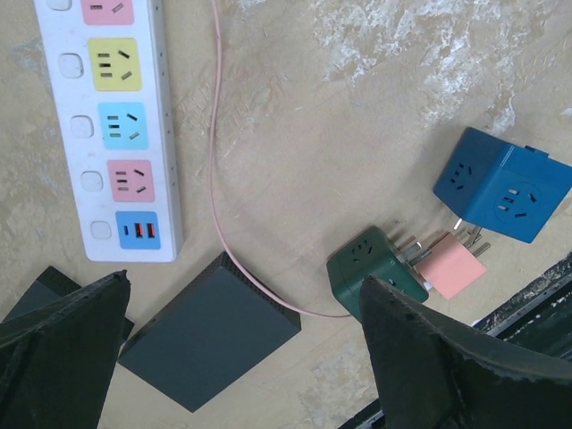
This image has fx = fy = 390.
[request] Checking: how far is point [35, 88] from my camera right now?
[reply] 11.4 in
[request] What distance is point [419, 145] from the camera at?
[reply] 12.4 in
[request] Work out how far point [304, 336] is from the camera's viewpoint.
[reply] 15.3 in
